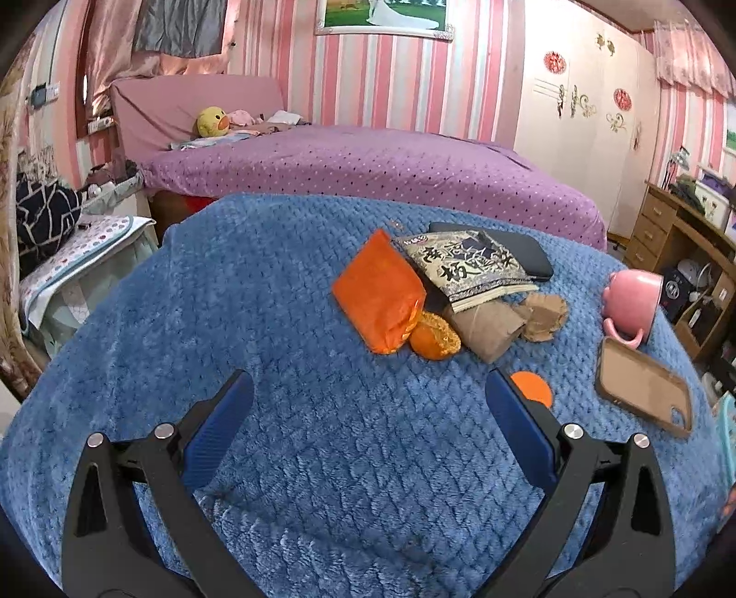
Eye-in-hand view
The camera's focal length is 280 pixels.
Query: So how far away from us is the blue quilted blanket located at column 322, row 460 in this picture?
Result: 0.13 metres
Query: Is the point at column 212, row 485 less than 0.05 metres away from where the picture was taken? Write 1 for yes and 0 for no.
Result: 0
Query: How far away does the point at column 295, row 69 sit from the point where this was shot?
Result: 2.18 metres
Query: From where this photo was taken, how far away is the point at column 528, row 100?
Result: 1.56 metres
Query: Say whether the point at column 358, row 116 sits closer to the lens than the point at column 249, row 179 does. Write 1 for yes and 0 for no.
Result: 0
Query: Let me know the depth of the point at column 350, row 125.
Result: 2.36 metres
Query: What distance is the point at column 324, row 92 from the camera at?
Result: 2.32 metres
